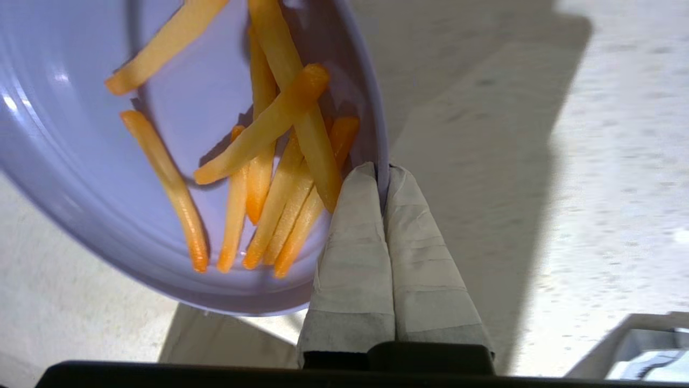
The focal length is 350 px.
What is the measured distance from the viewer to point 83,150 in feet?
0.582

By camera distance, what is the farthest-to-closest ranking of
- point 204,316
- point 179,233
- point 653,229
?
point 204,316 > point 179,233 > point 653,229

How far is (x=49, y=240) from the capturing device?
0.794ft

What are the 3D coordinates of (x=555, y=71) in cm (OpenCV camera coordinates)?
(7.6, -4.5, 12.5)

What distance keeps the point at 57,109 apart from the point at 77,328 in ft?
0.791

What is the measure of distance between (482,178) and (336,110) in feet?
0.232

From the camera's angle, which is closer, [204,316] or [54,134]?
[54,134]

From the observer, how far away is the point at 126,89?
0.157 m

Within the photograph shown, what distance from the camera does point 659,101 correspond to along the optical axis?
12.4cm

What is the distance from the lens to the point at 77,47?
151mm

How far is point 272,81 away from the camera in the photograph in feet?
0.470

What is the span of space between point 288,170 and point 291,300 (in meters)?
0.068

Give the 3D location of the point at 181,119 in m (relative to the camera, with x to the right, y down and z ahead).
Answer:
(-0.078, -0.036, 0.163)

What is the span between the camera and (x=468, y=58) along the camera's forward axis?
129 mm

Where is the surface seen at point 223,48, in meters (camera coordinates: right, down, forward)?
(-0.050, -0.061, 0.143)

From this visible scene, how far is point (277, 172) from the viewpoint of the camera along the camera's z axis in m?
0.159

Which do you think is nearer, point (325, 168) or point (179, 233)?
point (325, 168)

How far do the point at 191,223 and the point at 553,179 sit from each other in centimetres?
17.5

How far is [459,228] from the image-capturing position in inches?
6.76

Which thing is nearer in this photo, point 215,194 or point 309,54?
point 309,54

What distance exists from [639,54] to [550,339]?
160 mm

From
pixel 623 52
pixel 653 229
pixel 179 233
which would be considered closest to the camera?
pixel 623 52

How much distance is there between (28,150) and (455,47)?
0.201 meters
